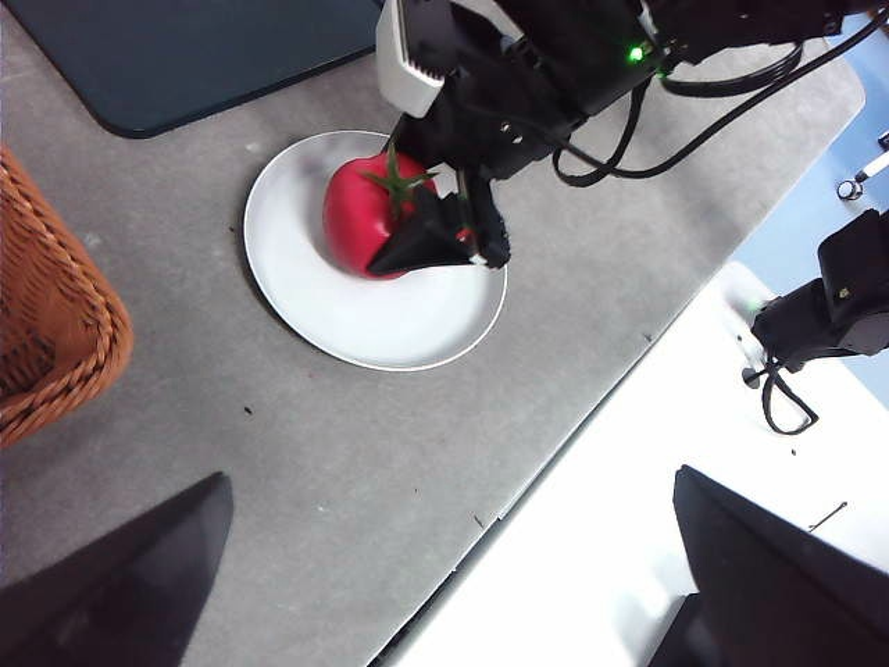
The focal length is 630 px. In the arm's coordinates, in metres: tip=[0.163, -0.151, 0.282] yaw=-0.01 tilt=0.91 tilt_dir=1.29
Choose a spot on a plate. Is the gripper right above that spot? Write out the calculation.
Plate: at (403, 327)
Spot straight below the gripper: (296, 613)
Offset right in the picture ≈ 0.049 m
Offset up in the picture ≈ 0.180 m
Picture right, in the arm's axes = (cos(yaw), sin(yaw)) = (cos(-0.01), sin(-0.01)) = (1.000, -0.010)
Picture up, in the arm's axes = (-sin(yaw), cos(yaw)) = (0.010, 1.000)
Move = offset right * picture right + offset up * picture up = 0.049 * (1.000, -0.010) + 0.180 * (0.010, 1.000) = (0.051, 0.180) m
Target = tip + move = (0.163, -0.151) + (0.051, 0.180) = (0.214, 0.029) m
Distance to move = sqrt(0.051^2 + 0.180^2) = 0.187 m
Lined up (within 0.02 m)? 0.187 >= 0.02, so no
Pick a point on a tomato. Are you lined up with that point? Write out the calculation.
Tomato: at (359, 211)
Spot straight below the gripper: (296, 613)
Offset right in the picture ≈ 0.003 m
Offset up in the picture ≈ 0.221 m
Picture right, in the arm's axes = (cos(yaw), sin(yaw)) = (cos(-0.01), sin(-0.01)) = (1.000, -0.010)
Picture up, in the arm's axes = (-sin(yaw), cos(yaw)) = (0.010, 1.000)
Move = offset right * picture right + offset up * picture up = 0.003 * (1.000, -0.010) + 0.221 * (0.010, 1.000) = (0.005, 0.221) m
Target = tip + move = (0.163, -0.151) + (0.005, 0.221) = (0.168, 0.070) m
Distance to move = sqrt(0.005^2 + 0.221^2) = 0.221 m
Lined up (within 0.02 m)? 0.221 >= 0.02, so no
